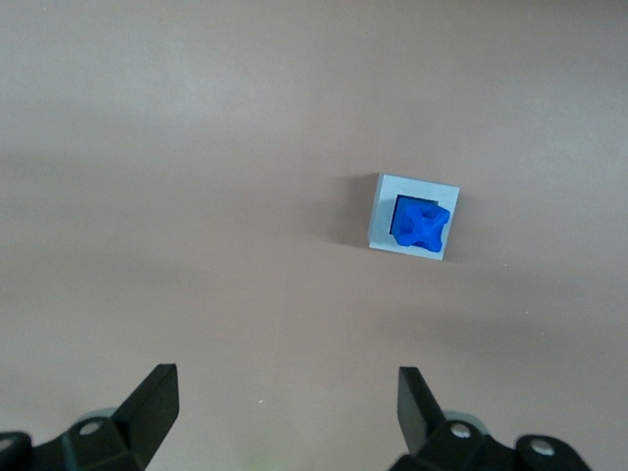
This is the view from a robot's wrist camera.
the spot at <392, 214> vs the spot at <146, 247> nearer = The spot at <392, 214>
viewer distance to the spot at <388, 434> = 0.609 m
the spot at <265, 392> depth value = 0.610 m
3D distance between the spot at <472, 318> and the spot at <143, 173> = 0.529 m
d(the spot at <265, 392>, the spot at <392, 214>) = 0.364 m
